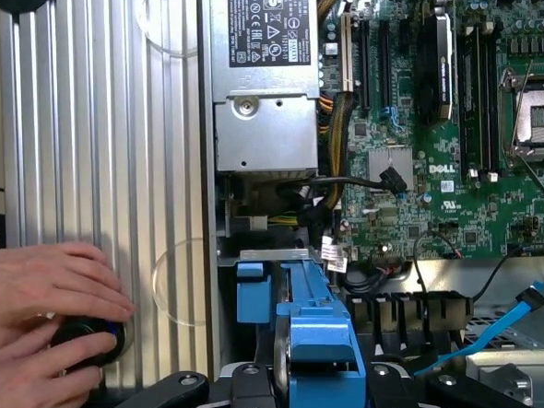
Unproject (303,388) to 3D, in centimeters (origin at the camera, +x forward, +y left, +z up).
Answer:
(10.5, -0.9, -5.4)

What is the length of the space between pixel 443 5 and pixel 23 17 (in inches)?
17.11

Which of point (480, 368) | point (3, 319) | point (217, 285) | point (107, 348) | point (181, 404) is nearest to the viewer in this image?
point (181, 404)

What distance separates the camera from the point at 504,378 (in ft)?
0.824

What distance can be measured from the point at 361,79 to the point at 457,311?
0.236 metres

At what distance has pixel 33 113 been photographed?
403 mm

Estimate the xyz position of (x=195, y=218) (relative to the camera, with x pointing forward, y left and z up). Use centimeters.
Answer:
(39.9, 8.4, -1.6)

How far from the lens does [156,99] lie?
0.400 m

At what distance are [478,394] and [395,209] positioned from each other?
0.282m

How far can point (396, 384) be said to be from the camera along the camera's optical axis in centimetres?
10.6

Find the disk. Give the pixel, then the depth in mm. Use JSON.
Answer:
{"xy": [320, 343], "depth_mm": 108}

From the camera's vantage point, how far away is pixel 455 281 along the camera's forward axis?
38.4cm

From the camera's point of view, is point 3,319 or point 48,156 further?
point 48,156

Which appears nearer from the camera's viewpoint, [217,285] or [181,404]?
[181,404]

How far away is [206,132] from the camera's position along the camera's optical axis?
0.222 meters

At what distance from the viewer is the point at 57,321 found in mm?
353

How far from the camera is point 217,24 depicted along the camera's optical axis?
22.4cm

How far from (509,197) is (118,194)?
16.34 inches
